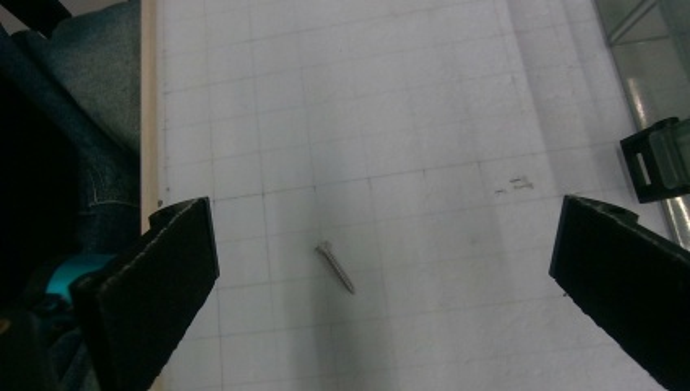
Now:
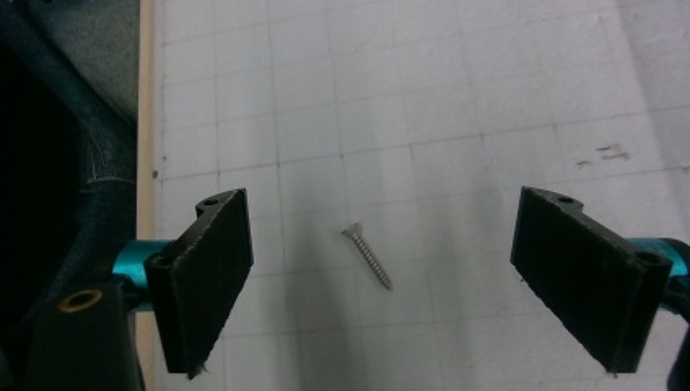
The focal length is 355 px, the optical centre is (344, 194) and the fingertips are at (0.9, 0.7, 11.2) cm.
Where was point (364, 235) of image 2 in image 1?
[333, 250]
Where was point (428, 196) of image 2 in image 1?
[383, 218]
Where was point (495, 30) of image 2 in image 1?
[434, 86]
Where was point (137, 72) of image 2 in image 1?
[136, 108]
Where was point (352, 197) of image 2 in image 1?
[323, 221]
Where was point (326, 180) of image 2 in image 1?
[302, 206]
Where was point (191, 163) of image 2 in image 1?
[190, 194]
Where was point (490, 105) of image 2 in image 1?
[430, 146]
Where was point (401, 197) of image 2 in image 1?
[361, 220]
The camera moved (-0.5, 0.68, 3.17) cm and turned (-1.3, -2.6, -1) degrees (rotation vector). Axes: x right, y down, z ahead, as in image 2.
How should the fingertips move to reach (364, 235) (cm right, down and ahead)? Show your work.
In image 1: (333, 250)
Lens distortion: small
Without the rotation = (333, 250) rotated by (1.3, 2.6, 1) degrees = (348, 242)
Shift in x = 348 - 364 = -16 px
Pixels from centre = 348 - 344 = 4 px
Depth = (focal length × move right - pixels from centre × move ahead) / shift = (355 × (-0.5) - 4 × 3.17) / (-16) = (-177.5 - 12.68) / (-16) = -190.18 / (-16) = 11.9 cm
Right of the camera = (x - centre x) × depth / focal length = (364 - 344) × 11.9 / 355 = 0.7 cm
Down from the camera = (y - centre y) × depth / focal length = (235 - 194) × 11.9 / 355 = 1.4 cm
From the fingertips = (right, down, depth) - fingertips = (0.7, 1.4, 11.9) - (0.9, 0.7, 11.2) = (-0.2, 0.7, 0.7) cm
Is that point where the fingertips would close? yes
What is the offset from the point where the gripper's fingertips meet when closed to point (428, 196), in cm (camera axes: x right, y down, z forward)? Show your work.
In image 1: (383, 218)
Lens distortion: small
Without the rotation = (383, 218) rotated by (1.3, 2.6, 1) degrees = (399, 211)
Shift in x = 399 - 428 = -29 px
Pixels from centre = 399 - 344 = 55 px
Depth = (focal length × move right - pixels from centre × move ahead) / shift = (355 × (-0.5) - 55 × 3.17) / (-29) = (-177.5 - 174.35) / (-29) = -351.85 / (-29) = 12.1 cm
Right of the camera = (x - centre x) × depth / focal length = (428 - 344) × 12.1 / 355 = 2.9 cm
Down from the camera = (y - centre y) × depth / focal length = (196 - 194) × 12.1 / 355 = 0.1 cm
From the fingertips = (right, down, depth) - fingertips = (2.9, 0.1, 12.1) - (0.9, 0.7, 11.2) = (2.0, -0.6, 0.9) cm
Is that point where the fingertips would close? maybe
